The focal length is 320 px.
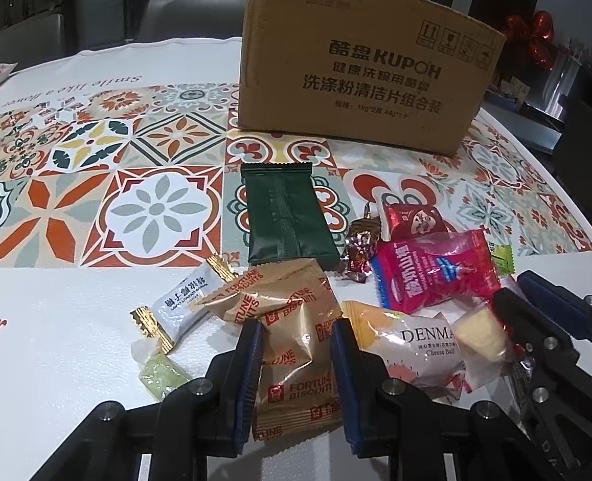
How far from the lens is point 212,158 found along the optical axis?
9.47 inches

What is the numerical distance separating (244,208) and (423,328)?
5.29 inches

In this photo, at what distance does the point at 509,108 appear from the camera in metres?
1.936

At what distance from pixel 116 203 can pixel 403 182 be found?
0.227 metres

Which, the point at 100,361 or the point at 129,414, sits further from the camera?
the point at 100,361

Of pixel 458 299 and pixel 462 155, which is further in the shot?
pixel 462 155

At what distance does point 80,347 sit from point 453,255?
212 millimetres

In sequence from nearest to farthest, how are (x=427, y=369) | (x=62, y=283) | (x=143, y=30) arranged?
(x=427, y=369)
(x=62, y=283)
(x=143, y=30)

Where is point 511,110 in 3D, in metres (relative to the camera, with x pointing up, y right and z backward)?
(1.060, 1.733, -1.942)

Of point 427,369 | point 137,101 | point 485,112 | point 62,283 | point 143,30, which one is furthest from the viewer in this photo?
point 143,30

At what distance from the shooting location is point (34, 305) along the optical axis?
0.132 m

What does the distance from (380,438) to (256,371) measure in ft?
0.155

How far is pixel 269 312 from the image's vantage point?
0.116m

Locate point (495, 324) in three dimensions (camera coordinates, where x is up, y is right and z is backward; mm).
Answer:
(-46, 113, -147)

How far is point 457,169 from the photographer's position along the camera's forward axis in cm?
29.5

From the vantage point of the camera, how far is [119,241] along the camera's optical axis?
0.566 ft

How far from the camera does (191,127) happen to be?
0.271m

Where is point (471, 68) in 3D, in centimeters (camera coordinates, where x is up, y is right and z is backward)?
(15.9, 16.0, -22.3)

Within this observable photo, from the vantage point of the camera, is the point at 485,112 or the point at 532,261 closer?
the point at 532,261

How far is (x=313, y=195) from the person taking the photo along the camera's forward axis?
21.0 cm

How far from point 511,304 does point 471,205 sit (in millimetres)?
147

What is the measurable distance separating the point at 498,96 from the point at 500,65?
45.0 cm

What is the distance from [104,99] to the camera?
31.0 cm
